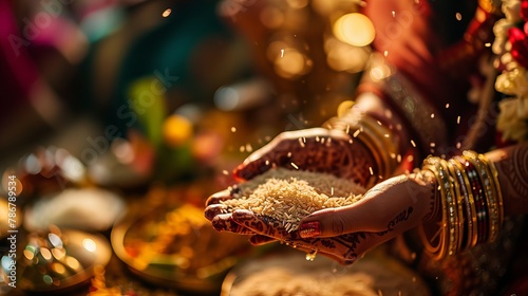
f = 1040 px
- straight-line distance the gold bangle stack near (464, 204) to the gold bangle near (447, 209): 1.2 cm.
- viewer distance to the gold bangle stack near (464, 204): 69.3 cm.
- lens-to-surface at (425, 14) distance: 84.9 cm.
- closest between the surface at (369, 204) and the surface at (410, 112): The surface at (369, 204).
